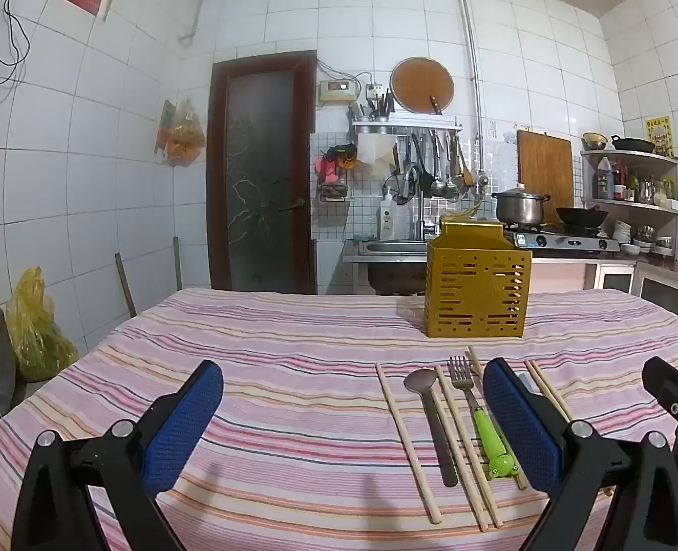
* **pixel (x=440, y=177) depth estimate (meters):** 1.541
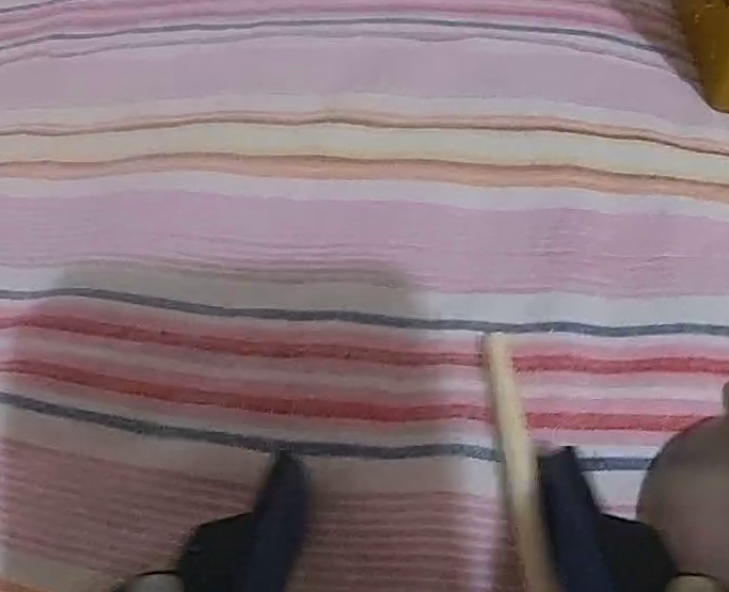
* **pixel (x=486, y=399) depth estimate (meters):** 0.130
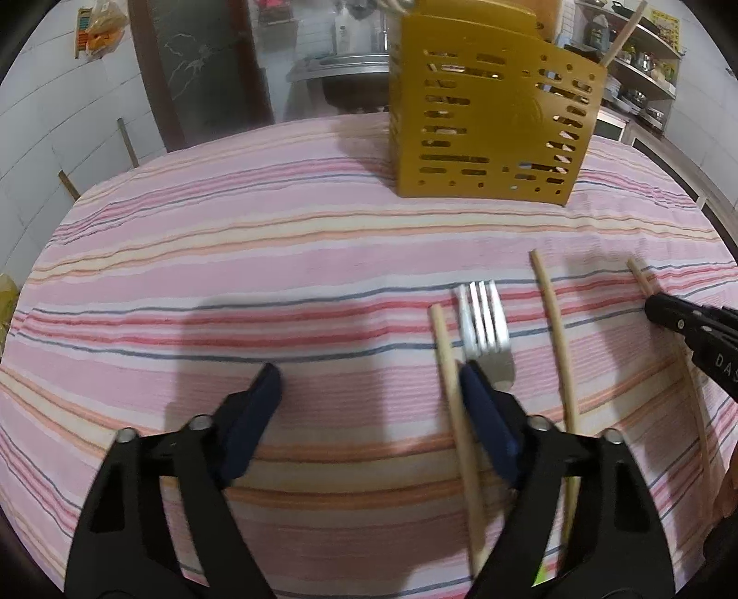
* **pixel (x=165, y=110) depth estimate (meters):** 0.983
